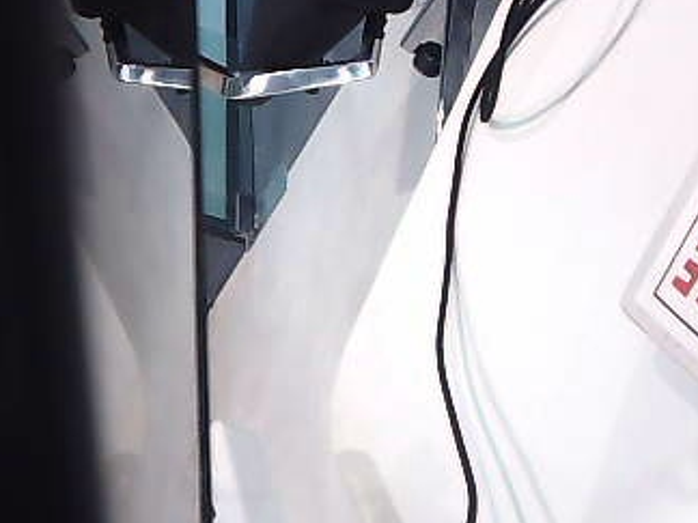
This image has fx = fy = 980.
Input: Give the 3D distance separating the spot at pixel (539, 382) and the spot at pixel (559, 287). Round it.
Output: Around 4cm.
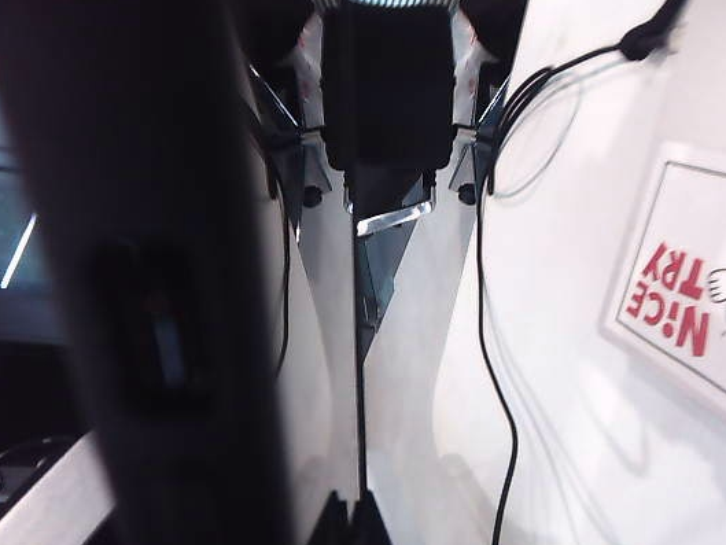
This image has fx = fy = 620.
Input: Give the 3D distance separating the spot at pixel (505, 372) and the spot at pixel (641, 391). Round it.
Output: Around 13cm.
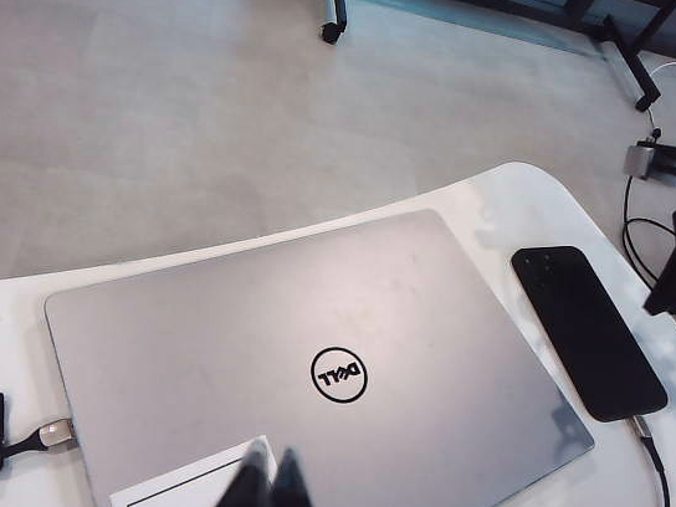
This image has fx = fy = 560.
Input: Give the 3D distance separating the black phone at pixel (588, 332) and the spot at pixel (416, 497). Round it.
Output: Around 23cm.
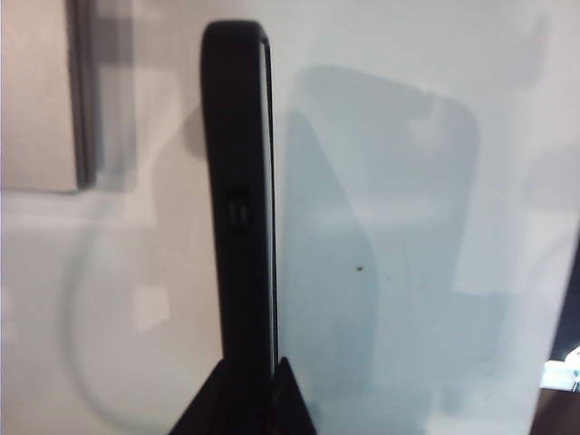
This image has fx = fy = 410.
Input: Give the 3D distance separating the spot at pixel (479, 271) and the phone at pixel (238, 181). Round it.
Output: Around 14cm.
